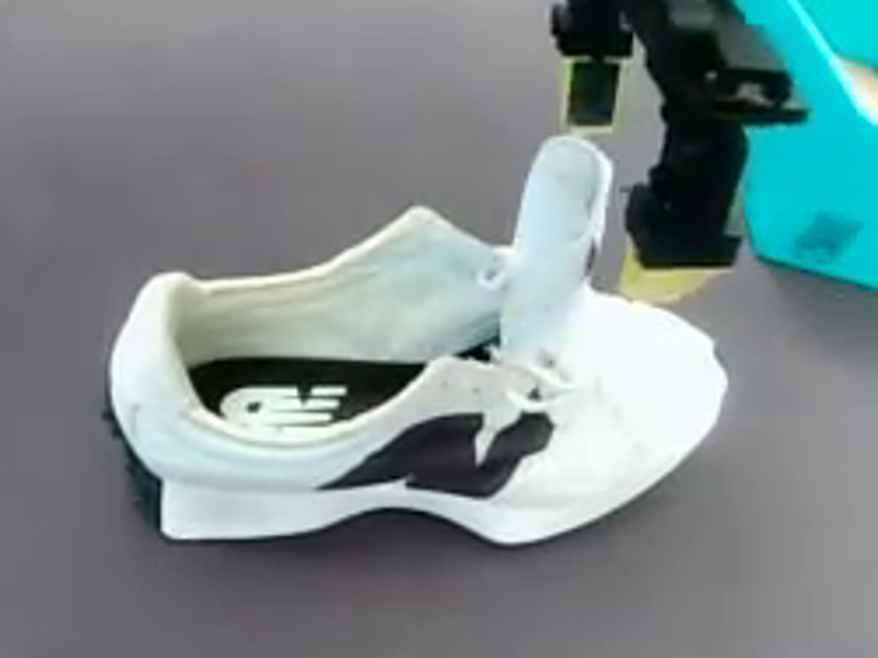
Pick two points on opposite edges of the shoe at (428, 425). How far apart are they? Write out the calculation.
True size ≈ 13.8 cm
Endpoints: (365, 240), (466, 535)
Apparent size = √((466 − 365)² + (535 − 240)²) = 312 px
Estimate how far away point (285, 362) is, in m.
0.327
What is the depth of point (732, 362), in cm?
40.3
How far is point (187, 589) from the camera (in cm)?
32.0
